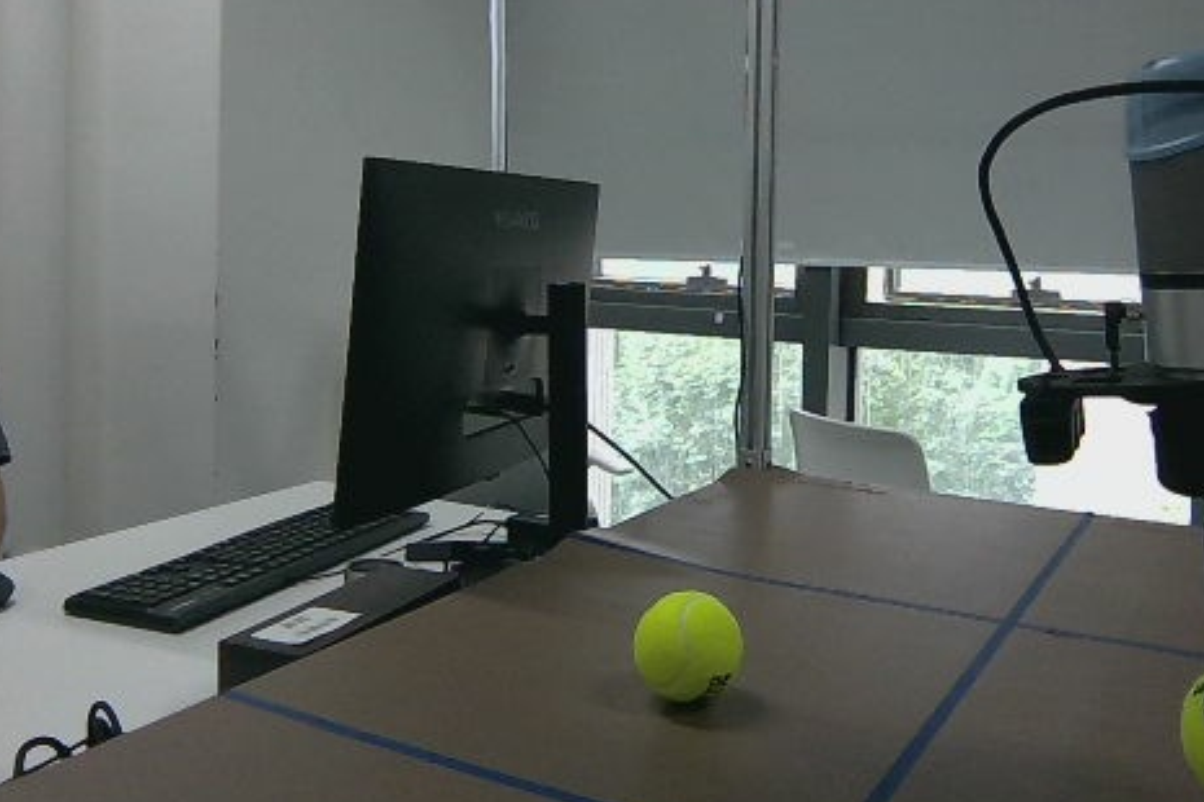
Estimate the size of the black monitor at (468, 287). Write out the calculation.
Real span ≈ 32.3 cm
Opposite edges: (459, 497), (474, 169)
Span in the image = √((474 − 459)² + (497 − 169)²) = 328 px
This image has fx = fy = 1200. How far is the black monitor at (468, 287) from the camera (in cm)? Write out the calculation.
Distance from the camera = focal length × real span / span in the image = 1200 × 32.3 / 328 = 118.2 cm
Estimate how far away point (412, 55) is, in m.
2.74
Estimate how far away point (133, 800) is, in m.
0.61
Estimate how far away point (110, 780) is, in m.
0.63
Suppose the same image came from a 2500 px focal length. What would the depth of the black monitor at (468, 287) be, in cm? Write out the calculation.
Distance from the camera = focal length × real span / span in the image = 2500 × 32.3 / 328 = 246.2 cm
